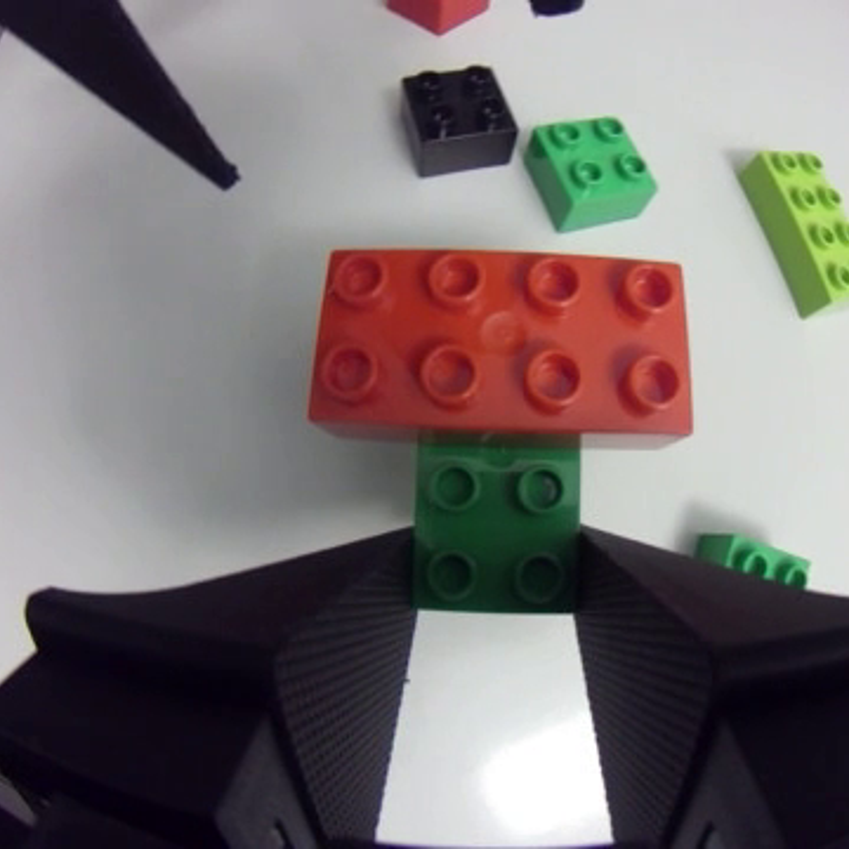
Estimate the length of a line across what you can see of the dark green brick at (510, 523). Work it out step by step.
Real span ~ 3.1 cm
Opposite edges: (413, 523), (578, 523)
Span in the image = 578 - 413 = 165 px
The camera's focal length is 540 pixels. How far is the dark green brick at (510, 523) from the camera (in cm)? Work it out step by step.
Distance from the camera = focal length * real span / span in the image = 540 * 3.1 / 165 = 10.1 cm
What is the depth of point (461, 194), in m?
0.165
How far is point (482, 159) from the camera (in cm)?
16.3
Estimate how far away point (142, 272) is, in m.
0.142
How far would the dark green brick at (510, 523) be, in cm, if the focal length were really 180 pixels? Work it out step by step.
Distance from the camera = focal length * real span / span in the image = 180 * 3.1 / 165 = 3.4 cm
